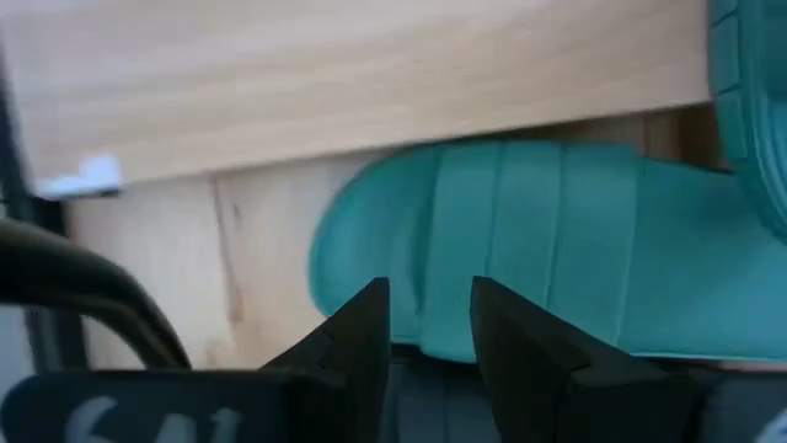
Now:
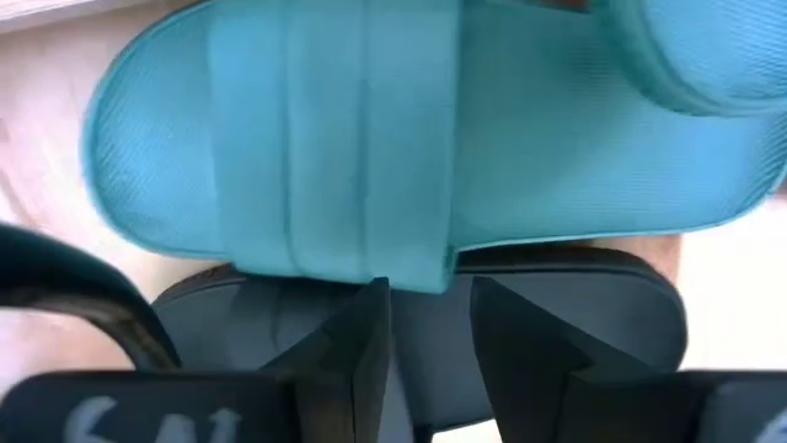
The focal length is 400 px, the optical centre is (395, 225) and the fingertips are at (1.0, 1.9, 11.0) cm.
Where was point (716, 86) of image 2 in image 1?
out of view
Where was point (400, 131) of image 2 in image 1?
[588, 257]
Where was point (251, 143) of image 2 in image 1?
[460, 255]
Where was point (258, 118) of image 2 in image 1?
[469, 237]
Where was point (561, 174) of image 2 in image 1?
[697, 300]
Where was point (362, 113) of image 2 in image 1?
[557, 241]
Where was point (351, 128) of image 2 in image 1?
[547, 252]
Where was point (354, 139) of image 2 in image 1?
[548, 260]
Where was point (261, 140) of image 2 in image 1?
[468, 254]
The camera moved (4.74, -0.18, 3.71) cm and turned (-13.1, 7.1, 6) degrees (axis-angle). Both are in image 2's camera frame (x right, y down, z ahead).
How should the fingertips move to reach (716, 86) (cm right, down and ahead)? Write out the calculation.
Match in image 1: out of view, so can't triangulate
Estimated depth ≈ 9.4 cm
Right of the camera = (x - centre x) × depth / focal length = (716 - 395) × 9.4 / 400 = 7.5 cm
Down from the camera = (y - centre y) × depth / focal length = (86 - 225) × 9.4 / 400 = -3.3 cm
From the fingertips = (right, down, depth) - fingertips = (7.5, -3.3, 9.4) - (1.0, 1.9, 11.0) = (6.5, -5.2, -1.6) cm
Is that point where the fingertips would close? no
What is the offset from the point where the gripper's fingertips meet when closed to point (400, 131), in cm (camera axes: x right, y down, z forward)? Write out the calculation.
Match in image 1: (588, 257)
Lens distortion: small
Corrected for the turn = (588, 257) rotated by (13.1, -7.1, -6) degrees = (530, 149)
Shift in x = 530 - 400 = 130 px
Pixels from centre = 530 - 395 = 135 px
Depth = (focal length × move right - pixels from centre × move ahead) / shift = (400 × 4.74 - 135 × 3.71) / 130 = (1896 - 500.85) / 130 = 1395.15 / 130 = 10.7 cm
Right of the camera = (x - centre x) × depth / focal length = (400 - 395) × 10.7 / 400 = 0.1 cm
Down from the camera = (y - centre y) × depth / focal length = (131 - 225) × 10.7 / 400 = -2.5 cm
From the fingertips = (right, down, depth) - fingertips = (0.1, -2.5, 10.7) - (1.0, 1.9, 11.0) = (-0.9, -4.4, -0.3) cm
Is that point where the fingertips would close? no
